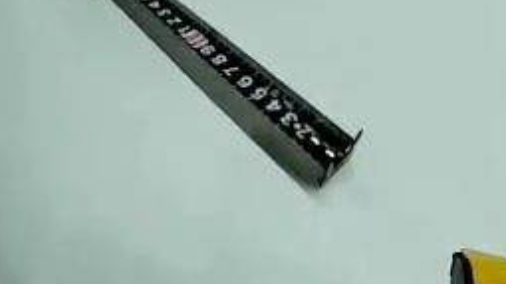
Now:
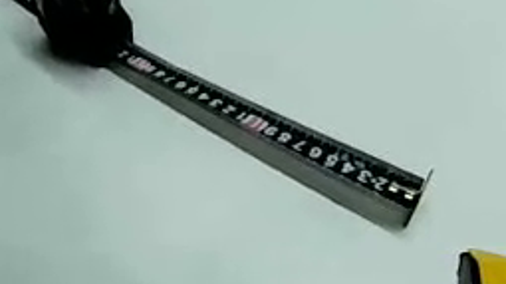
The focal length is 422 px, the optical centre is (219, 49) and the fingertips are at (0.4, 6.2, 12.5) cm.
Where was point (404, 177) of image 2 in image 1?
[333, 131]
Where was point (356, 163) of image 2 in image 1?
[284, 103]
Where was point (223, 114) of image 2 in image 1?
[168, 25]
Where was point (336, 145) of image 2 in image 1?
[269, 79]
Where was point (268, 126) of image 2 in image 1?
[207, 44]
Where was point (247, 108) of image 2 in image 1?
[192, 22]
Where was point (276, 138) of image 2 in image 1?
[211, 58]
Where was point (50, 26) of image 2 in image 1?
out of view
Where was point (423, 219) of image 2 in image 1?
[346, 183]
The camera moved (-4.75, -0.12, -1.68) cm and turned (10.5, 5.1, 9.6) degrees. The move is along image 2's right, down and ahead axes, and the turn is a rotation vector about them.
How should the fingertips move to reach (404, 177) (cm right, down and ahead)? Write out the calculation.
Same point in image 1: (333, 131)
Lens distortion: too large to triangulate
Depth ≈ 19.3 cm
Right of the camera ≈ 9.5 cm
Down from the camera ≈ 6.5 cm
Offset = (right, down, depth) − fingertips = (9.5, 6.5, 19.3) − (0.4, 6.2, 12.5) = (9.1, 0.3, 6.8) cm
Would the fingertips close on that exact spot? no
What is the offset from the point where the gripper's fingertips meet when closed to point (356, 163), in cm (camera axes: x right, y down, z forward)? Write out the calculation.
Same point in image 1: (284, 103)
Lens distortion: too large to triangulate
Depth ≈ 20.7 cm
Right of the camera ≈ 7.2 cm
Down from the camera ≈ 6.0 cm
Offset = (right, down, depth) − fingertips = (7.2, 6.0, 20.7) − (0.4, 6.2, 12.5) = (6.8, -0.2, 8.2) cm
Would the fingertips close on that exact spot? no
